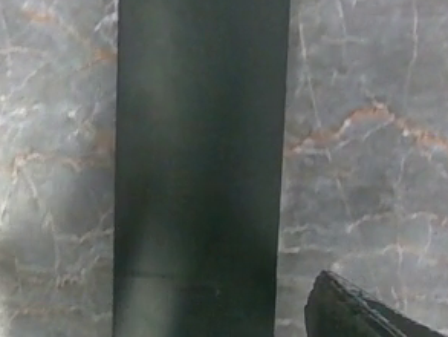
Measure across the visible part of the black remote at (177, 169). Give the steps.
Real size: about 3.9 cm
Endpoints: (114, 168), (281, 173)
Size in pixels = sqrt((281 - 114)^2 + (173 - 168)^2) = 167 px
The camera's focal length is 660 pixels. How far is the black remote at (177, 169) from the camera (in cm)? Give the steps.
Distance from the camera = focal length * real size / size in pixels = 660 * 3.9 / 167 = 15.4 cm
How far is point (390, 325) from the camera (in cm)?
10.9
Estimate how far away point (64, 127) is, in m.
0.162
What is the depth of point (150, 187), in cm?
15.5
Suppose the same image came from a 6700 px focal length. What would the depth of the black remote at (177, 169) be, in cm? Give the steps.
Distance from the camera = focal length * real size / size in pixels = 6700 * 3.9 / 167 = 156.5 cm
